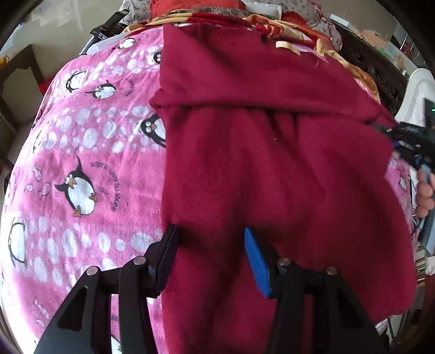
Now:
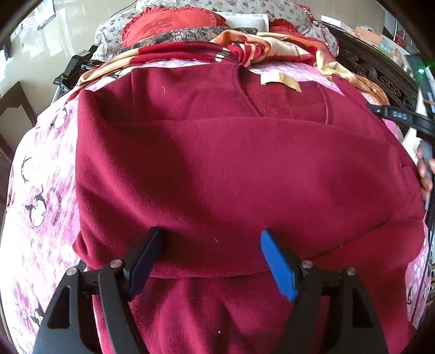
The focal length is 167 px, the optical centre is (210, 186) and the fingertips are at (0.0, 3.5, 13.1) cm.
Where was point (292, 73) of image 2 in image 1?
[296, 48]
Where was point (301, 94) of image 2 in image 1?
[301, 57]
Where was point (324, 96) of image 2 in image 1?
[317, 62]
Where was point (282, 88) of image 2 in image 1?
[288, 52]
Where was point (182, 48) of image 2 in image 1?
[223, 19]
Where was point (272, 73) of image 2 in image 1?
[283, 42]
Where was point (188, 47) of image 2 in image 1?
[227, 20]
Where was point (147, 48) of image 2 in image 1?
[197, 14]
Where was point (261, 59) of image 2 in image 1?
[276, 37]
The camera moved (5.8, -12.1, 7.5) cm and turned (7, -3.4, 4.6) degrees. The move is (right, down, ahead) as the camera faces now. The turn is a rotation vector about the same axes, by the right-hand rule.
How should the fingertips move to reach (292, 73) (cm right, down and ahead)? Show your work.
In image 1: (296, 48)
Lens distortion: too large to triangulate
Estimated depth: about 19.0 cm
Right of the camera: about 12.7 cm
Down from the camera: about -17.4 cm
Offset = (right, down, depth) - fingertips = (12.7, -17.4, 19.0) - (0.0, 3.5, 13.1) = (12.7, -20.9, 5.9) cm
Would closing now pinch that exact spot? no
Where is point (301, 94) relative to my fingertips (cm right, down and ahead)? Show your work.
In image 1: (301, 57)
Lens distortion: too large to triangulate
Estimated depth: about 14.4 cm
Right of the camera: about 10.2 cm
Down from the camera: about -10.2 cm
Offset = (right, down, depth) - fingertips = (10.2, -10.2, 14.4) - (0.0, 3.5, 13.1) = (10.2, -13.7, 1.3) cm
Would closing now pinch that exact spot? no
